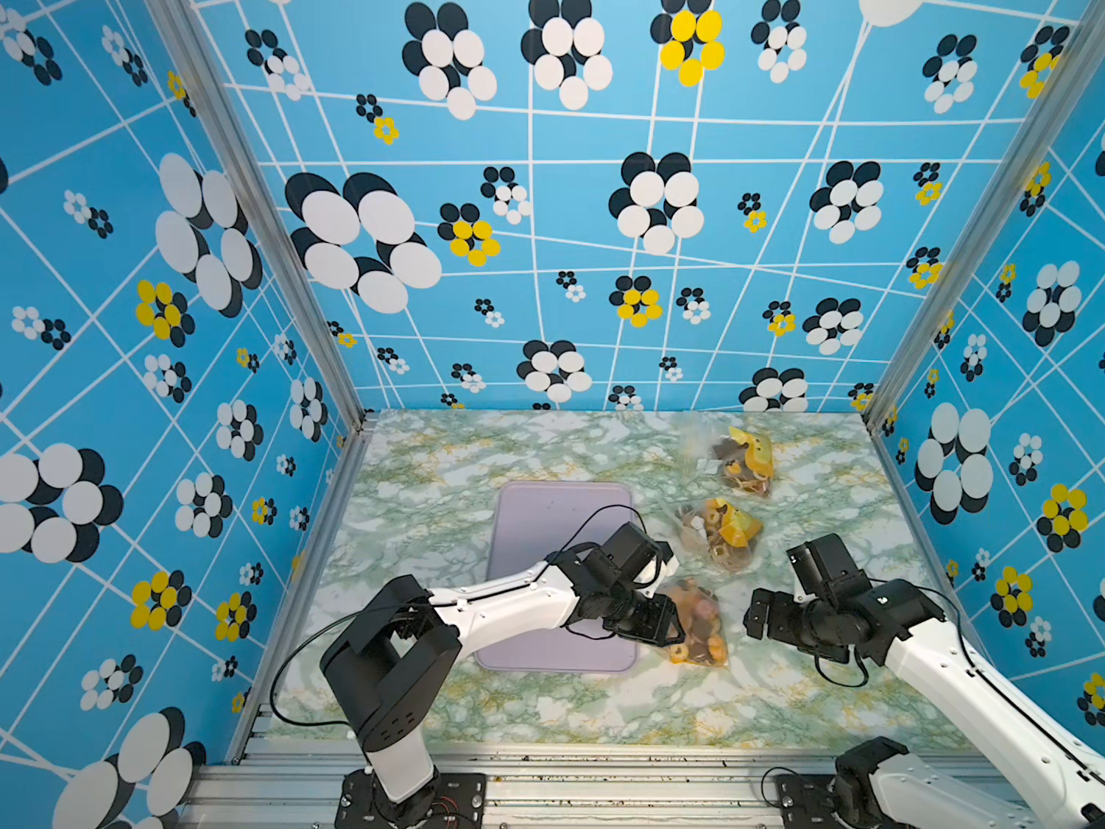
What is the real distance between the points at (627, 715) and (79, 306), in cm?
86.8
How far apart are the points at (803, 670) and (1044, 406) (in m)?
0.540
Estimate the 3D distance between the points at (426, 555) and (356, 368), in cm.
45.4
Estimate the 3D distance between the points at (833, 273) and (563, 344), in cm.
52.8
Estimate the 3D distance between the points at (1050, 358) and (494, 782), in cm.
102.7
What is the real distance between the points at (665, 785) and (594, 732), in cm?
12.4
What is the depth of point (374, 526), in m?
1.054
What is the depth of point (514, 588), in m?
0.566
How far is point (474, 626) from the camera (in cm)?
49.8
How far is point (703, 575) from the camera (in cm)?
97.2
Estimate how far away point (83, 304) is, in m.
0.595
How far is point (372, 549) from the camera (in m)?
1.015
